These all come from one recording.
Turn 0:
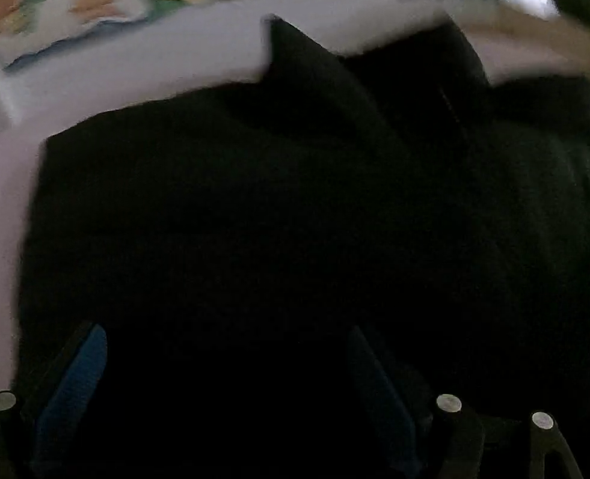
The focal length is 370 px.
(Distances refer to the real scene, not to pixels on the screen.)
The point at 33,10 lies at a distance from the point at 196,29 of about 20.1 cm.
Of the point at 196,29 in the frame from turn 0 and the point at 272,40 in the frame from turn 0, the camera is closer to the point at 272,40 in the frame from turn 0.
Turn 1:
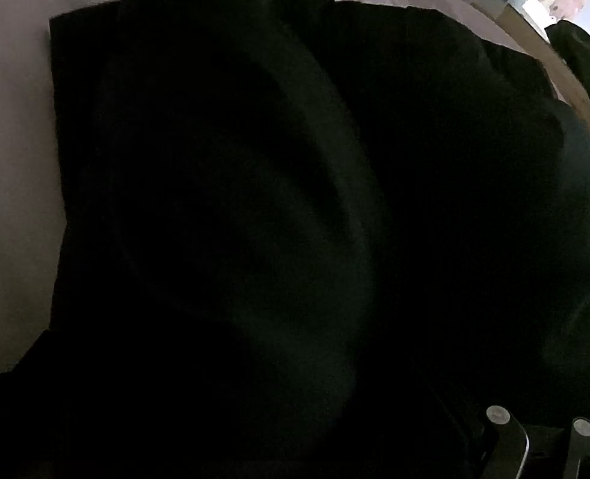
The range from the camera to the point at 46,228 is 9.2 cm.
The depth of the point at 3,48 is 9.3 cm.
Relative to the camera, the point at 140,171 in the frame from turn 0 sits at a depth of 19.7 cm.
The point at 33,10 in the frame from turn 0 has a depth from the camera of 28.0 cm.
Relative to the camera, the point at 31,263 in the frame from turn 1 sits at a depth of 8.6 cm.
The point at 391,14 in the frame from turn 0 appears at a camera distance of 45.9 cm.
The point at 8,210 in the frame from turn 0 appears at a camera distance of 20.0 cm.
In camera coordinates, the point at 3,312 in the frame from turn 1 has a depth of 7.7 cm.
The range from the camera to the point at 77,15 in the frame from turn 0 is 30.9 cm.
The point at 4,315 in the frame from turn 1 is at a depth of 7.7 cm.
